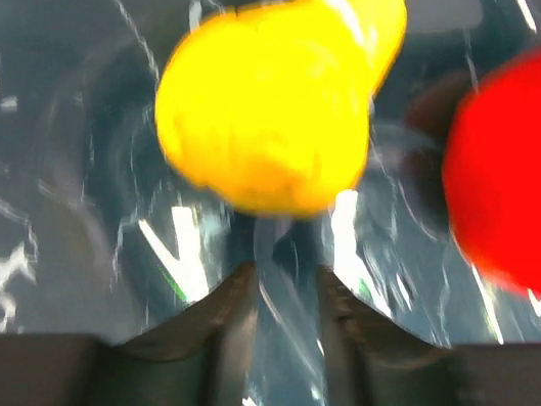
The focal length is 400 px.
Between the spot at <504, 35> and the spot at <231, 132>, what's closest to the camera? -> The spot at <231, 132>.
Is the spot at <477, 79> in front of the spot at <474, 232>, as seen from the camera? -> No.
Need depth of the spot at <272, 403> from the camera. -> Around 7.0 inches.
